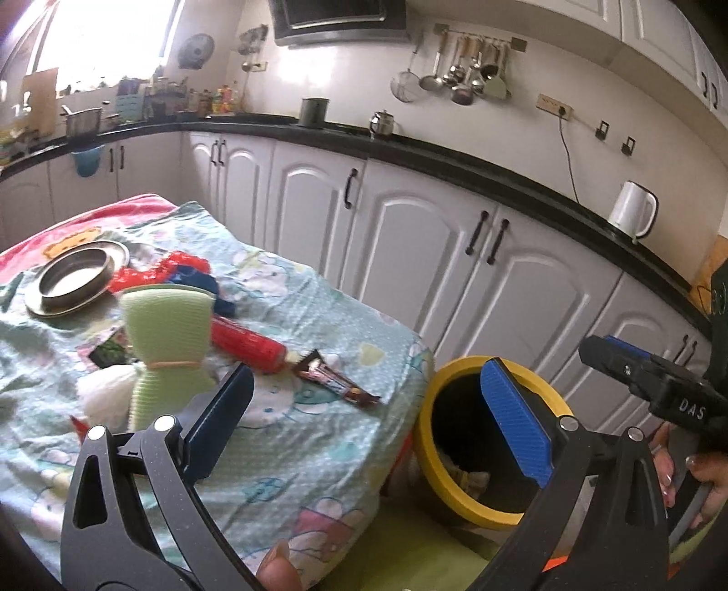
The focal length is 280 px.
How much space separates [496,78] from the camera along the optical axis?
2.642 ft

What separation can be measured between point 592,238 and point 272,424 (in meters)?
0.734

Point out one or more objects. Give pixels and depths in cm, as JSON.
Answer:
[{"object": "bedsheet", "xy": [319, 309], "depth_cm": 34.2}]

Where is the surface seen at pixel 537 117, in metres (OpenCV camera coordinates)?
(0.729, -0.724, 0.842)

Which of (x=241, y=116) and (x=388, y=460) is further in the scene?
(x=241, y=116)

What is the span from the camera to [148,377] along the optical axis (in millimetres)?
148

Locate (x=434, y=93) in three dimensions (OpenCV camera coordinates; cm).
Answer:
(32.4, -89.6, 102.5)

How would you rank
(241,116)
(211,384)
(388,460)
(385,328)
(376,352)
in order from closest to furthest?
(211,384)
(388,460)
(376,352)
(385,328)
(241,116)

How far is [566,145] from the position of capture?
0.822 metres

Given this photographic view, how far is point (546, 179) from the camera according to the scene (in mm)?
936

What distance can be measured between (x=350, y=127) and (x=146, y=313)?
134.6cm

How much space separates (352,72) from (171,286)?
149.0 centimetres

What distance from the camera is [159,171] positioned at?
1156mm

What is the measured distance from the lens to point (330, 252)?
95.8 centimetres

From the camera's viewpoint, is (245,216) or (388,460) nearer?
(388,460)

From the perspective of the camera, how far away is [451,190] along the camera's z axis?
2.208 ft

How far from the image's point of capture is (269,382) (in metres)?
0.238

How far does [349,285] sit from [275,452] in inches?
31.65
